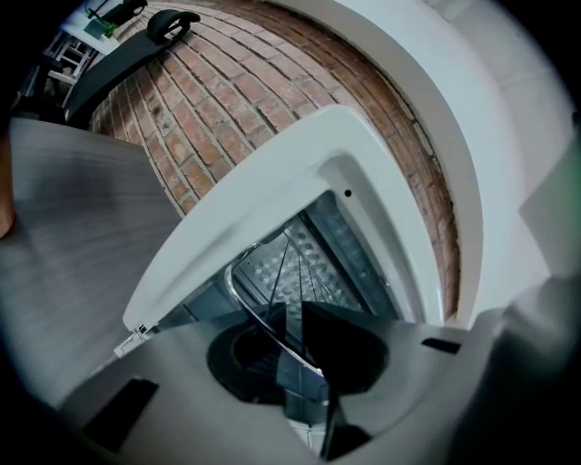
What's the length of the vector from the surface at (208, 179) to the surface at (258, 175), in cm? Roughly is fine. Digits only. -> 32
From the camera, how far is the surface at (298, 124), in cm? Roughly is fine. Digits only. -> 4
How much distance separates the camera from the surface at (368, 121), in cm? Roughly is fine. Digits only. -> 26
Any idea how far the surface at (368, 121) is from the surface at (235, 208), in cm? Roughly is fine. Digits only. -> 41
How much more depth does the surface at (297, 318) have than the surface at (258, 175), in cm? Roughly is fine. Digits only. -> 28
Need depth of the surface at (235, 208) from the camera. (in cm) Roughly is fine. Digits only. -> 5
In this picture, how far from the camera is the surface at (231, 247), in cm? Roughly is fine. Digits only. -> 6
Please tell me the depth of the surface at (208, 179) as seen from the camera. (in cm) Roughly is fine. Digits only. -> 28
